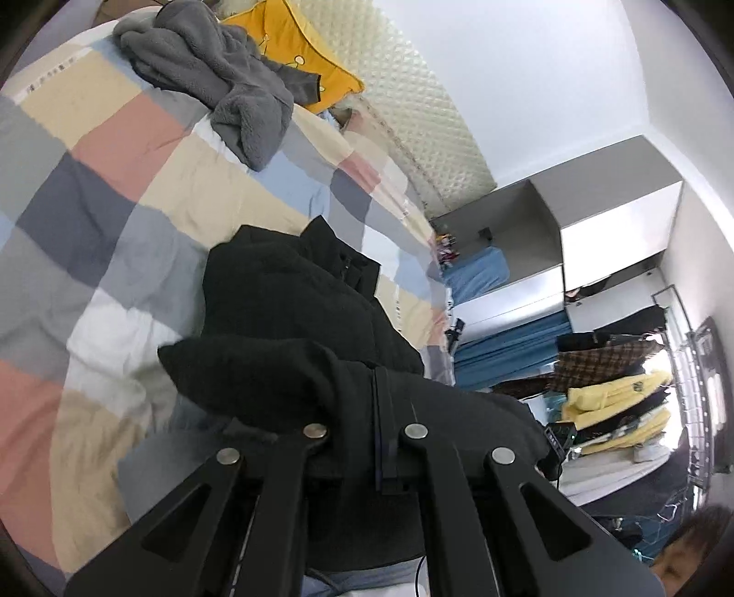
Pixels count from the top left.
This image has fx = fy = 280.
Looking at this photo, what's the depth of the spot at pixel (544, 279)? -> 156.4 centimetres
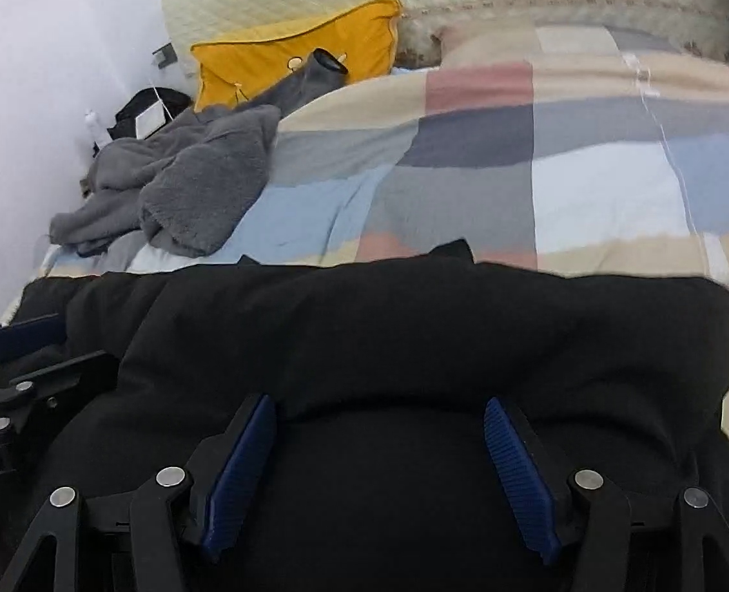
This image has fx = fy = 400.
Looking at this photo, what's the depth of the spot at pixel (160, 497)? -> 6.5 centimetres
